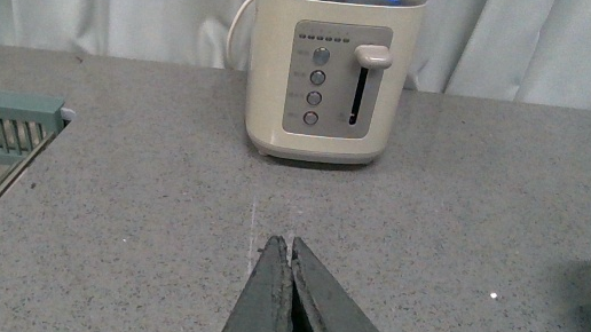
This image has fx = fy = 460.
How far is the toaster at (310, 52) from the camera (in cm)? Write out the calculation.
Actual span: about 14.5 cm
Edges: (251, 47), (409, 62)
Apparent span = sqrt((409 - 251)^2 + (62 - 47)^2) = 159 px
Depth = focal length * actual span / apparent span = 460 * 14.5 / 159 = 41.9 cm
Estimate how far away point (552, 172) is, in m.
0.512
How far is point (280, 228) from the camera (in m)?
0.401
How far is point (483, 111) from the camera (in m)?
0.644
